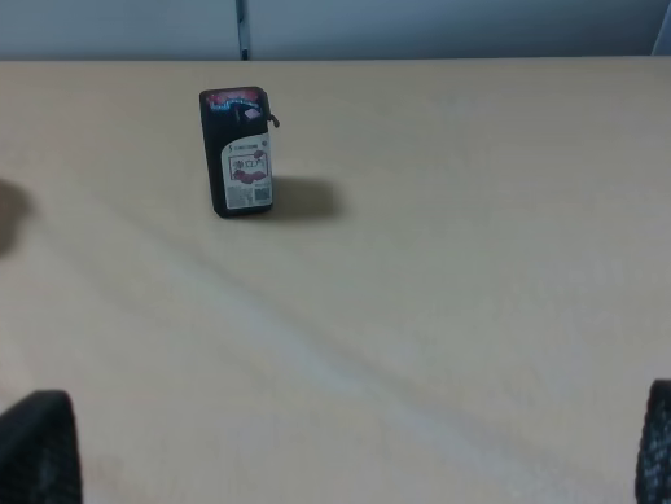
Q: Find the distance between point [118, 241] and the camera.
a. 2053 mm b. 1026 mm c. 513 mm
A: c.
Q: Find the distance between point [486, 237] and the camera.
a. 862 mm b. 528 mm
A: b.
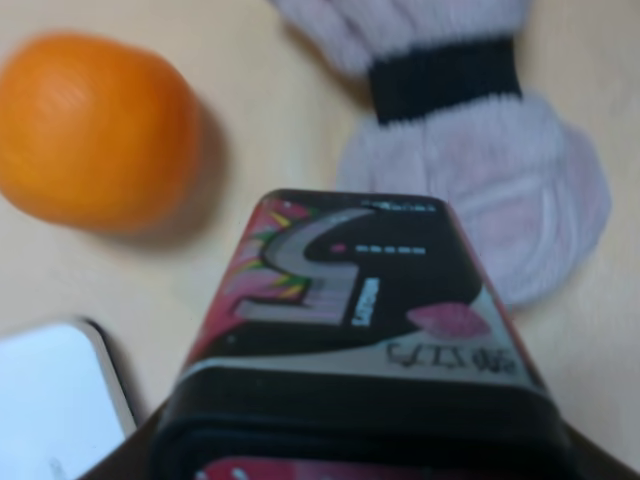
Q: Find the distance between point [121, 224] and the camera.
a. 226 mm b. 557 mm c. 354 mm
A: a.
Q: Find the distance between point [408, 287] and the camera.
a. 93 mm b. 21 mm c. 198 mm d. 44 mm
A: a.
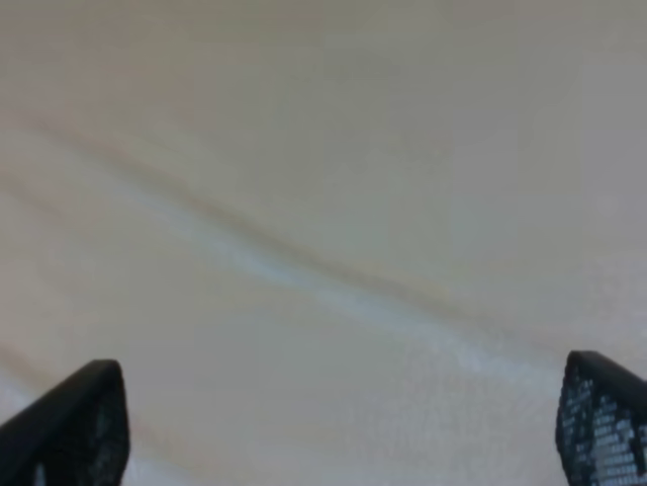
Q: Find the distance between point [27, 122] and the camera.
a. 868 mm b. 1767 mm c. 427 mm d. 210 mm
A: c.
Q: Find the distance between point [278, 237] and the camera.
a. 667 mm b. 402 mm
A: b.
